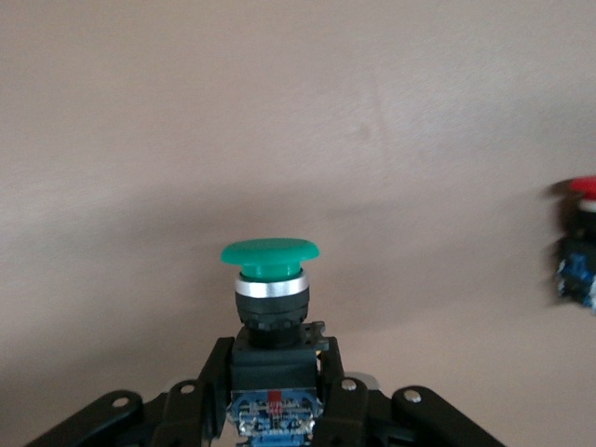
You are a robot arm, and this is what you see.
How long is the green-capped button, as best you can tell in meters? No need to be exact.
0.03 meters.

